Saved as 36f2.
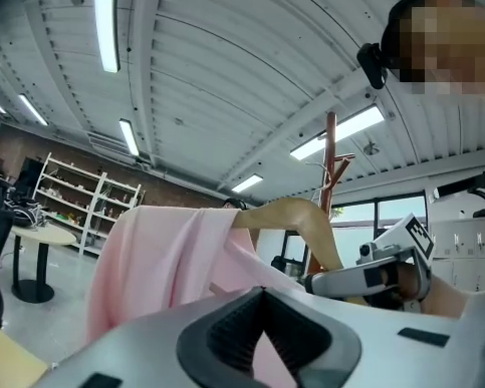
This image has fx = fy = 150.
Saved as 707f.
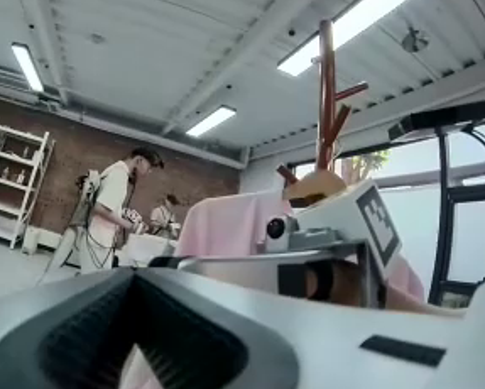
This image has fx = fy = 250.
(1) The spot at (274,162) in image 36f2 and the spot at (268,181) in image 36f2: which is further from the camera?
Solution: spot at (268,181) in image 36f2
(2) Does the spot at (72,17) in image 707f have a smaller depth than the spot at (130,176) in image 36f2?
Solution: yes
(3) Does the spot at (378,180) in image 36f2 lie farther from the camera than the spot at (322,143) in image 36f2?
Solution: yes
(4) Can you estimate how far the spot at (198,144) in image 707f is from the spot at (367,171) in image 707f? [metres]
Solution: 2.94
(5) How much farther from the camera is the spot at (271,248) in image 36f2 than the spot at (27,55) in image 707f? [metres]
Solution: 2.57
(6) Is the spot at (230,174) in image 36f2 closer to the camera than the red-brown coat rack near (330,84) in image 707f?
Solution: no
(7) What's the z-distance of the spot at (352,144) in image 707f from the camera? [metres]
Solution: 3.91
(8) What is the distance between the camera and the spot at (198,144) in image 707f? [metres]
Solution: 4.95
